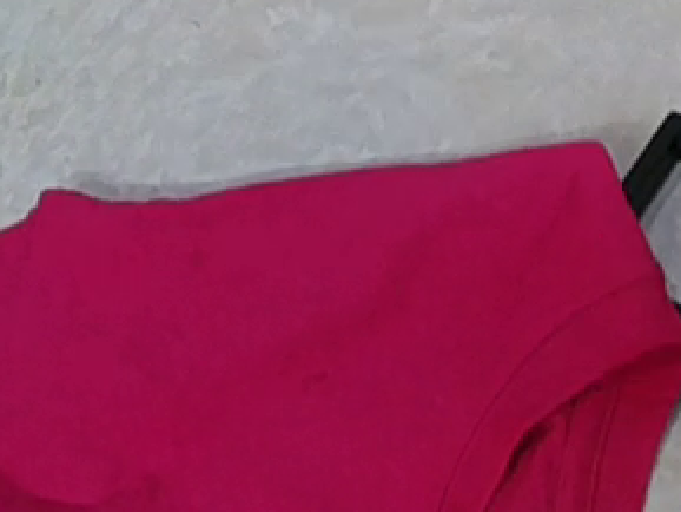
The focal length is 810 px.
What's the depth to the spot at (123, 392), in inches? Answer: 12.2 in
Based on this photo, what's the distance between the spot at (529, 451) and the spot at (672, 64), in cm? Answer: 16.1 cm
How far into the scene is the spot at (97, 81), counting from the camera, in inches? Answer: 16.2 in
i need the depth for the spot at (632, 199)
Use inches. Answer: 9.8 in
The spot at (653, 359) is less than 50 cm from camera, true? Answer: Yes
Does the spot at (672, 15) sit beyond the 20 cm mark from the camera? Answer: Yes
